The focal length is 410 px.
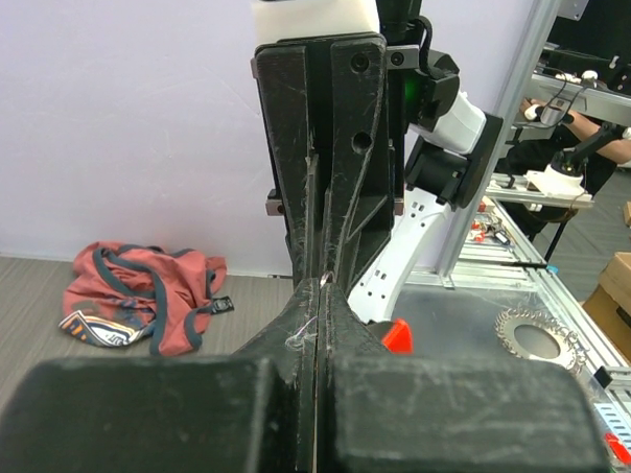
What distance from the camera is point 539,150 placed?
1374 millimetres

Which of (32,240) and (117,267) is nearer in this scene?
(117,267)

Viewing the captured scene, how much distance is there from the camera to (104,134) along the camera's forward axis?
71.6 cm

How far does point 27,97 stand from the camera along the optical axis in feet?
2.22

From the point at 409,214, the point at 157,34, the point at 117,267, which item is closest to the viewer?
the point at 409,214

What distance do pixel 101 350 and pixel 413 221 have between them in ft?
1.68

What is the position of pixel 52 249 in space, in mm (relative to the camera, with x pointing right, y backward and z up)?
(-540, -841, -26)

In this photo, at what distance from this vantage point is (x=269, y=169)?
76.6 cm

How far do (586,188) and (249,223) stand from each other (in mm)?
1245

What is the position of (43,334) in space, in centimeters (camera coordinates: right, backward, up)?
(-43.0, -64.5, -15.5)

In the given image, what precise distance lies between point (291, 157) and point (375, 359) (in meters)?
0.15

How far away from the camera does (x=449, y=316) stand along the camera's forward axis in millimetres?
798

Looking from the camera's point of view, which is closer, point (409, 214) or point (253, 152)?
point (409, 214)

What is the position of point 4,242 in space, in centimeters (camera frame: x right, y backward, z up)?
(-62.8, -82.7, -1.3)

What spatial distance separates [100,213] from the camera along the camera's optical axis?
801mm

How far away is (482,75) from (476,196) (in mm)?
217

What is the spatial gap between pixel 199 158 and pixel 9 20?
33.0 centimetres

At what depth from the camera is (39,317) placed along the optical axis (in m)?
0.67

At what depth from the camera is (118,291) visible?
26.76 inches

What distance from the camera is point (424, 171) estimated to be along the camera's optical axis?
1.749 feet

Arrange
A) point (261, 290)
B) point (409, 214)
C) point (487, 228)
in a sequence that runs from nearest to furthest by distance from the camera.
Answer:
point (409, 214), point (261, 290), point (487, 228)

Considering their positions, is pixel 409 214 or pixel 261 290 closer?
pixel 409 214

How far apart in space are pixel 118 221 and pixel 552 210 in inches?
52.99
